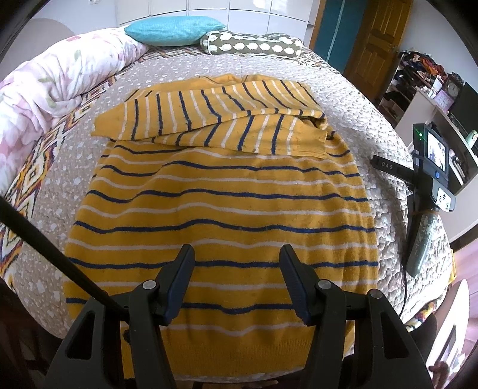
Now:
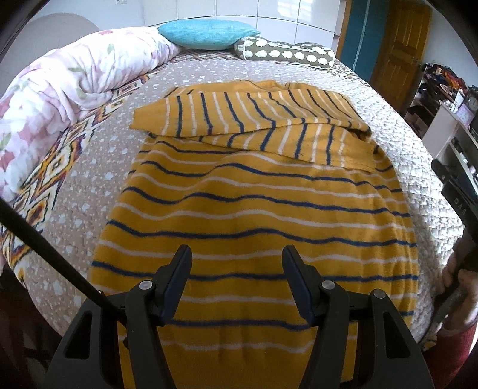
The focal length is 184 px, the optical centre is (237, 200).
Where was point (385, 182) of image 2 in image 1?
[340, 167]
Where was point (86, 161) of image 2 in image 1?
[58, 169]
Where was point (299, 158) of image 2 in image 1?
[242, 150]
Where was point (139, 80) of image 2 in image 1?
[107, 82]
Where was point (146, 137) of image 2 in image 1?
[108, 141]
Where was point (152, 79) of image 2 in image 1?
[118, 81]
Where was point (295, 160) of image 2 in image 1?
[239, 152]
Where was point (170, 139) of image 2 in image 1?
[126, 142]
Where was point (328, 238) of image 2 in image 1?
[267, 225]
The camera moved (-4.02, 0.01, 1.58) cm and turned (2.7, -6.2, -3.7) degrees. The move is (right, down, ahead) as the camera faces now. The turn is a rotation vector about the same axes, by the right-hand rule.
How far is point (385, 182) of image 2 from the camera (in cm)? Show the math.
Match in image 1: (340, 167)
Lens distortion: too large to triangulate
Estimated depth ≈ 20.6 cm
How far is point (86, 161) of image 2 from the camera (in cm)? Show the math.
Match in image 1: (58, 169)
Lens distortion: too large to triangulate
Estimated depth ≈ 23.0 cm
